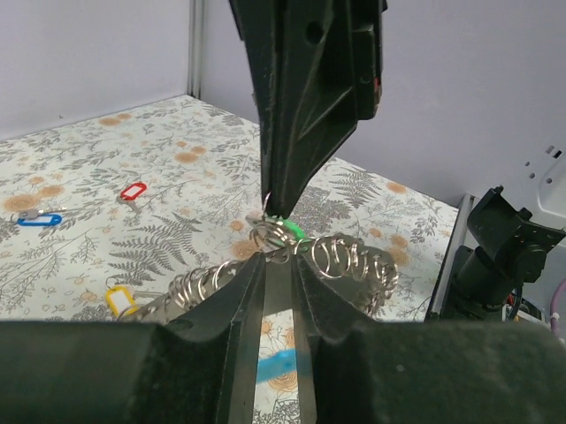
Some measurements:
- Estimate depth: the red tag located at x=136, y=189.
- 52.9 cm.
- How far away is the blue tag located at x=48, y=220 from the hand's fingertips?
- 42.2 cm.
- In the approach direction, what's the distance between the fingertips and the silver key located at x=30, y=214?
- 20.6 cm.
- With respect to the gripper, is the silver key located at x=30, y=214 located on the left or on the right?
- Left.
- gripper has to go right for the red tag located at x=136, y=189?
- No.
